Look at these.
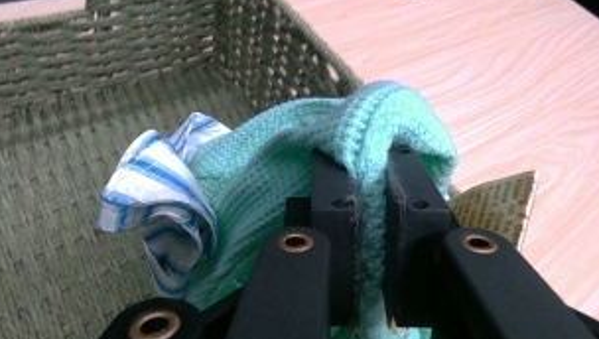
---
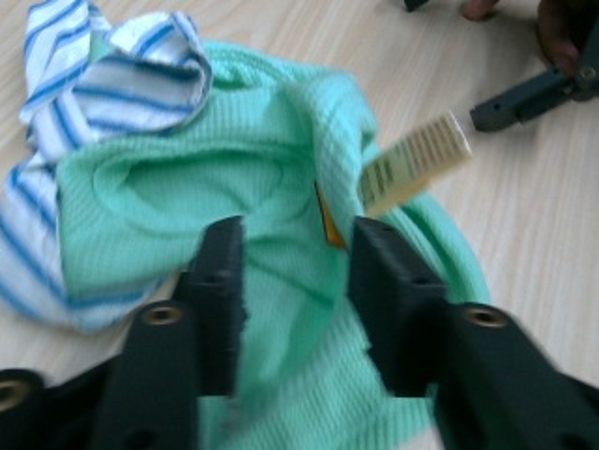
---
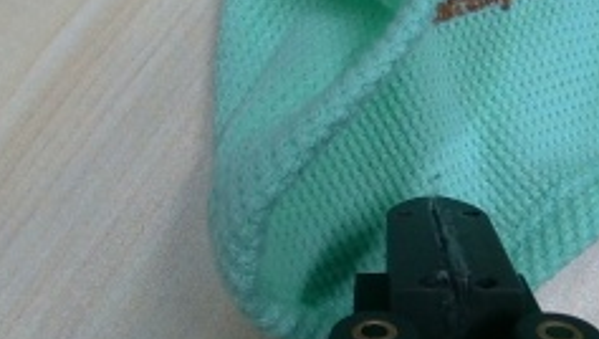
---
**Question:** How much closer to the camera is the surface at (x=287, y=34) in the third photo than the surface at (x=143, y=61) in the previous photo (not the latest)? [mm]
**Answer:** 49 millimeters

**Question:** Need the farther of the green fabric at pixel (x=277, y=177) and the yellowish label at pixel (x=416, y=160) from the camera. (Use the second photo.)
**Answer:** the green fabric

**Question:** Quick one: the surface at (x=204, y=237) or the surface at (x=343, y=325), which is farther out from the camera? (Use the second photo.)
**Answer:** the surface at (x=343, y=325)

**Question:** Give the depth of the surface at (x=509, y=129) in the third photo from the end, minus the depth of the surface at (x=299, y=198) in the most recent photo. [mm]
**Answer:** 299 millimeters

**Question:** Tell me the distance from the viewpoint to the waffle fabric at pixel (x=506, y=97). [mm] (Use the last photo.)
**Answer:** 106 millimeters

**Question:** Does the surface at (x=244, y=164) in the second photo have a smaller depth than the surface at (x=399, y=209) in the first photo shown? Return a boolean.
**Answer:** false

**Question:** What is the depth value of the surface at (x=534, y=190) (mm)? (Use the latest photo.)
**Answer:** 97 millimeters

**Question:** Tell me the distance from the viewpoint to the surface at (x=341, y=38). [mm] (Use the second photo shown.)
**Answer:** 237 millimeters

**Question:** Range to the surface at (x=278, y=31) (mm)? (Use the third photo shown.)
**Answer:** 112 millimeters

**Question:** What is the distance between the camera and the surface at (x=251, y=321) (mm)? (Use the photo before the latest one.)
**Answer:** 147 millimeters

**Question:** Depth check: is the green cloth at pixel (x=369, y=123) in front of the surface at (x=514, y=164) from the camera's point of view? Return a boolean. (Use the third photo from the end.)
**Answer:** true

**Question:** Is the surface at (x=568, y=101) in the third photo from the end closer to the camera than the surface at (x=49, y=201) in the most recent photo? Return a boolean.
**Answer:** false

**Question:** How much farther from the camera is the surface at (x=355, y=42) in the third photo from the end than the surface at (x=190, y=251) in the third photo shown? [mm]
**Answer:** 314 millimeters

